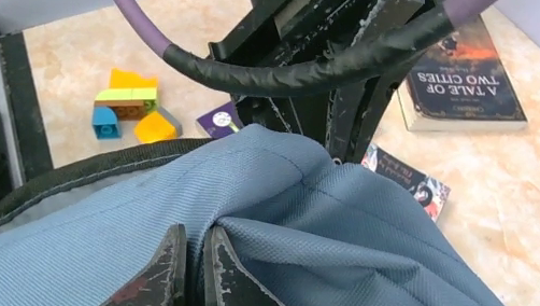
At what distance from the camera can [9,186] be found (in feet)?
1.692

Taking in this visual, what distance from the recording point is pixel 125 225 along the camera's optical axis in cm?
15.8

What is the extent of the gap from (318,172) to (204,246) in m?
0.072

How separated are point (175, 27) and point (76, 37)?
0.496 ft

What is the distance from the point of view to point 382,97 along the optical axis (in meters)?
0.221

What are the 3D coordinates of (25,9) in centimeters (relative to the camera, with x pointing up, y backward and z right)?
(23.6, -72.4, -40.1)

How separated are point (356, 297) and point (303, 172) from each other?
50 mm

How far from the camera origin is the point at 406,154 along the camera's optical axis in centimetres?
60.6

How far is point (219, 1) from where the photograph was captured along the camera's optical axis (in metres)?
0.746

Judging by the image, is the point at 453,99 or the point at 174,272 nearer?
the point at 174,272

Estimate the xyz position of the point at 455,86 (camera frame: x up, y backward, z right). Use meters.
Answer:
(0.086, -0.647, 0.240)

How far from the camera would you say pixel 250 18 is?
0.215 metres

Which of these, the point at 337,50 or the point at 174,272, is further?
the point at 337,50

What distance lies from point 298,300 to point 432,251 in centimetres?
7.0

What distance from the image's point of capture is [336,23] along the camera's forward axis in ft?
0.645

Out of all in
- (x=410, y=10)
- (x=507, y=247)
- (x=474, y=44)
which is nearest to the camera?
(x=410, y=10)

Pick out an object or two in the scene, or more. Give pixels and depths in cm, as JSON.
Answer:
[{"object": "book", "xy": [458, 72], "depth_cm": 66.2}]

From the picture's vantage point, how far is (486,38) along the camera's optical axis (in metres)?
0.713
